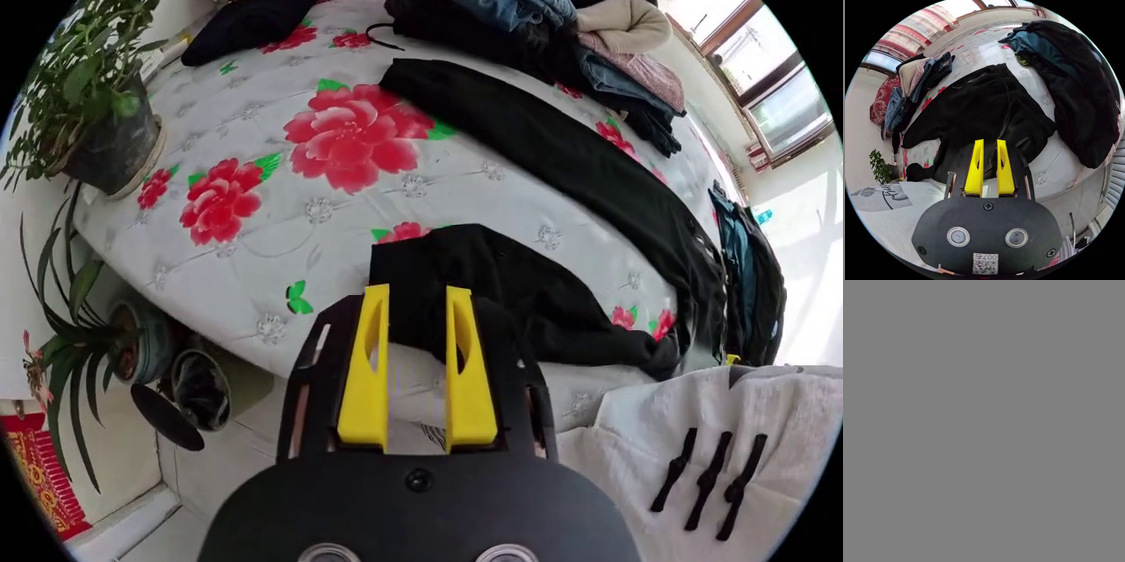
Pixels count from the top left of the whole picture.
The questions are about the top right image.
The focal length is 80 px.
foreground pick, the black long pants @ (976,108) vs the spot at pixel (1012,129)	the spot at pixel (1012,129)
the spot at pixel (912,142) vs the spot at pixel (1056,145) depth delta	13.8 inches
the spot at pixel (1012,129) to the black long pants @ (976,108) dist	6.4 inches
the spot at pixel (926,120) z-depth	19.0 inches
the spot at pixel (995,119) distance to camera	11.0 inches
